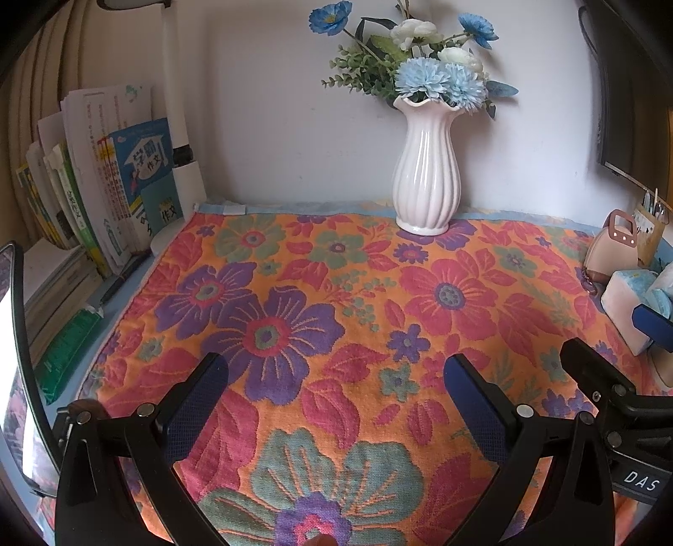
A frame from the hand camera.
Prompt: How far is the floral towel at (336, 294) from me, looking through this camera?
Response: about 233 mm

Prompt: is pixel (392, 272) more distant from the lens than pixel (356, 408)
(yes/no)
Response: yes

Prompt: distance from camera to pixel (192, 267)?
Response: about 279 mm

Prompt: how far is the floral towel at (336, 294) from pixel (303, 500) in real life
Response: about 171 mm

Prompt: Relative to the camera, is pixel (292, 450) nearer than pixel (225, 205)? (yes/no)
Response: yes

